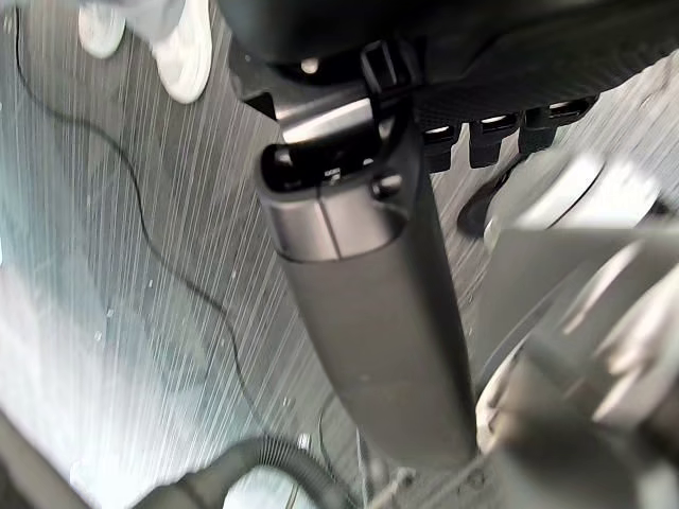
Query: Let me know the depth of the spot at (x=230, y=195). Reply in plain English.
Result: I'd say 29.8 in.
Query: Let me know the depth of the grey floor near (x=107, y=265). Reply in plain English.
Result: I'd say 36.3 in.
Query: Let me know the depth of the spot at (x=244, y=287). Reply in plain English.
Result: I'd say 32.2 in.
Query: Let me know the depth of the spot at (x=397, y=416). Reply in plain English.
Result: I'd say 2.9 in.
Query: Let me know the depth of the spot at (x=155, y=244). Reply in plain English.
Result: I'd say 33.7 in.
Query: Let me know the depth of the spot at (x=106, y=203). Reply in plain English.
Result: I'd say 34.0 in.
Query: Tell me the distance from the camera to the spot at (x=581, y=409). Reply in plain English.
Result: About 6.5 in from the camera.
